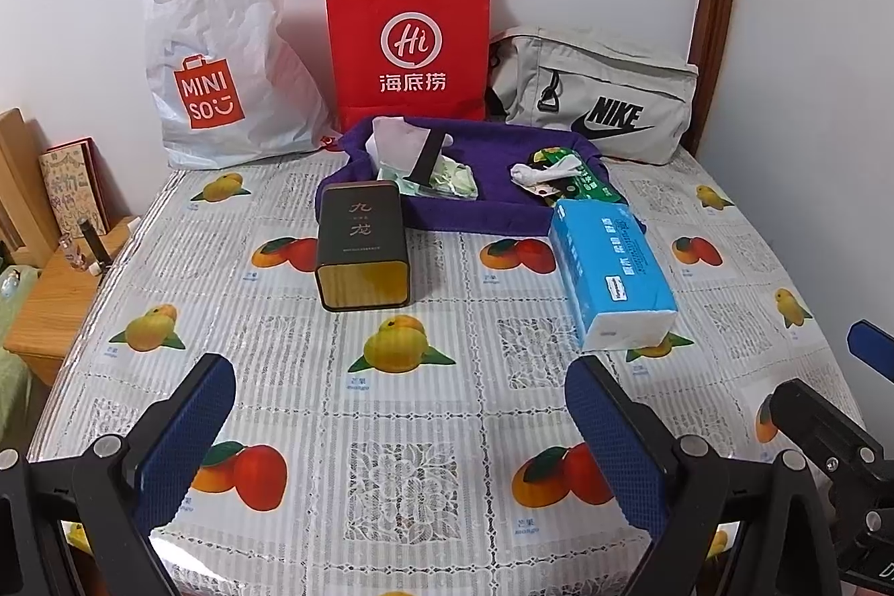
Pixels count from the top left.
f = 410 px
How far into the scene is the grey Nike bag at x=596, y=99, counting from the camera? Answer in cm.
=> 54
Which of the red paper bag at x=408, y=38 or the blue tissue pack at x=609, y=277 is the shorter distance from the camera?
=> blue tissue pack
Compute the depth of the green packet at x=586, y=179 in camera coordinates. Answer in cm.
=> 48
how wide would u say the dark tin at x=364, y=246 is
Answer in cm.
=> 8
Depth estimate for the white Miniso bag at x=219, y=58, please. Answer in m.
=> 0.44
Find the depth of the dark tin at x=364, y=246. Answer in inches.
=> 14
